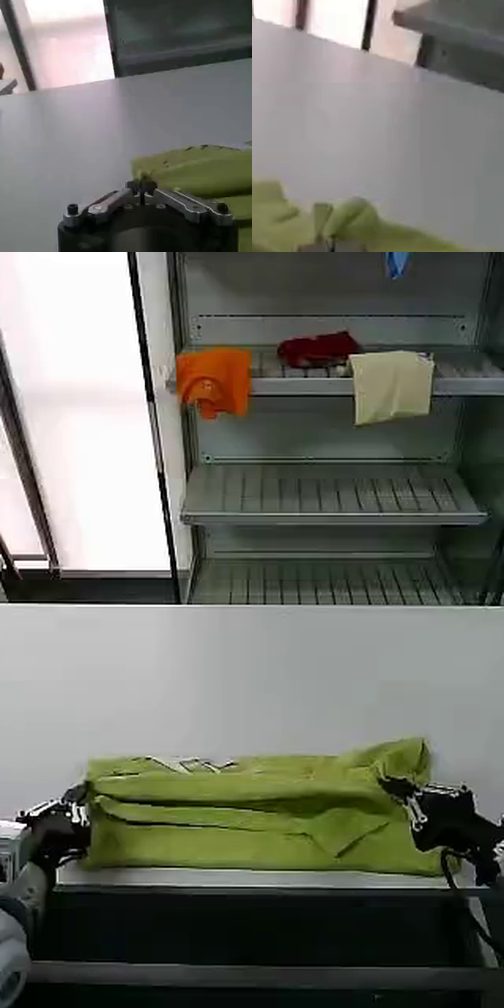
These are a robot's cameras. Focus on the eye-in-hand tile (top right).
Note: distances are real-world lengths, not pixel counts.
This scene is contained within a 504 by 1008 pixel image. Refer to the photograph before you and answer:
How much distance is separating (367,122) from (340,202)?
0.151 m

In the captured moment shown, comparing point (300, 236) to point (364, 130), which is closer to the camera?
point (300, 236)

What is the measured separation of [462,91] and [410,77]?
70mm

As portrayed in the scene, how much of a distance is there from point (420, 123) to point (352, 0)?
1.545m

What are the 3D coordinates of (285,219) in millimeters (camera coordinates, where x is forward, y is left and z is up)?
(334, 66, -66)

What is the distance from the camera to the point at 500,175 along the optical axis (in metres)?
0.455

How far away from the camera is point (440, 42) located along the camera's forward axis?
1603mm

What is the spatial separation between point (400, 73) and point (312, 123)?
0.212m

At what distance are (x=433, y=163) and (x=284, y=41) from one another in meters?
0.362

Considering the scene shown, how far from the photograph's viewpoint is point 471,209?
397 mm

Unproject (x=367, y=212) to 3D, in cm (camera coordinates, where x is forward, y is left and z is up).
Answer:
(31.6, 0.8, -5.7)

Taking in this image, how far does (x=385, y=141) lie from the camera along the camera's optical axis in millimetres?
480

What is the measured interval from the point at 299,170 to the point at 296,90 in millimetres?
170

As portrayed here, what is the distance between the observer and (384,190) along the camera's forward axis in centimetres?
40.1

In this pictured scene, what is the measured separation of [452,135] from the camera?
20.28 inches

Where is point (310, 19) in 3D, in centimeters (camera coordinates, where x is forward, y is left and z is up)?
(211.6, 30.1, 46.6)

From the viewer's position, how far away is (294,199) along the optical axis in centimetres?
36.7

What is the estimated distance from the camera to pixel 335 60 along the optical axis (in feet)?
2.195

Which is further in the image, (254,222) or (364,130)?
(364,130)

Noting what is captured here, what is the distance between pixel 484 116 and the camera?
0.572m
